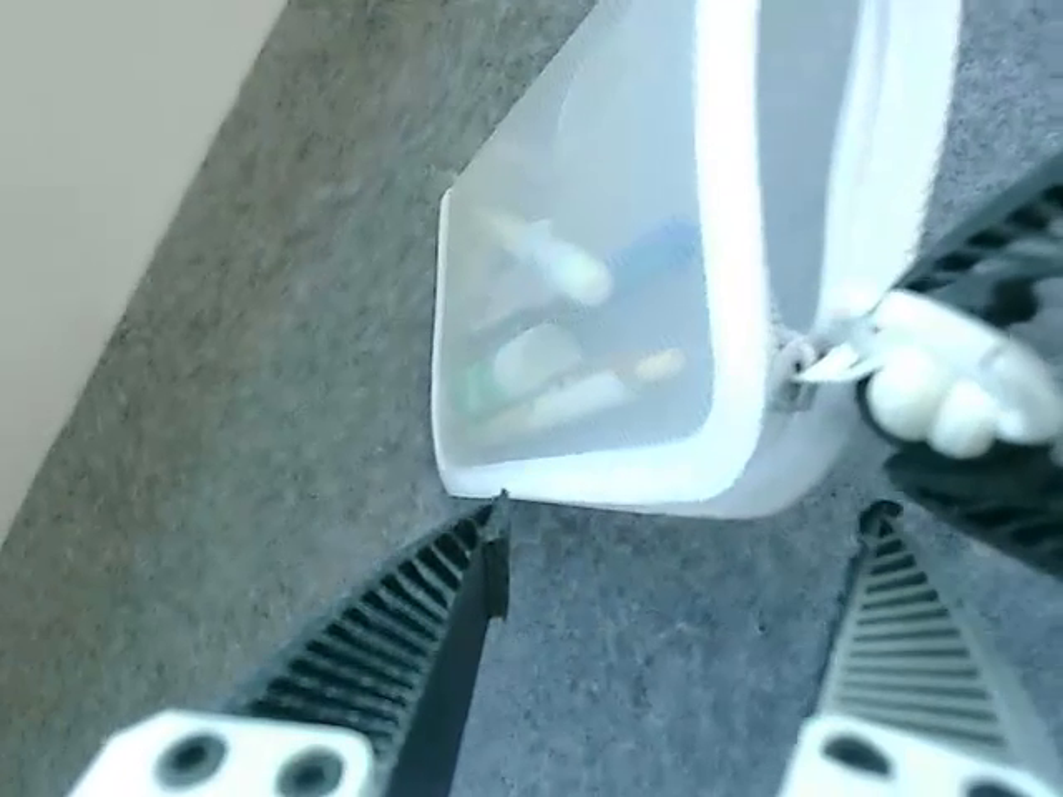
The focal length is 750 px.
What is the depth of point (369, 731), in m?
0.081
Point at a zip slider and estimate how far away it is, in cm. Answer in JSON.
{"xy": [954, 386], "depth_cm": 9.6}
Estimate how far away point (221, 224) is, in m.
0.409
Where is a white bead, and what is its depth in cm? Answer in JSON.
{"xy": [909, 386], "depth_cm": 9.8}
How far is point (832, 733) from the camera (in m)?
0.076
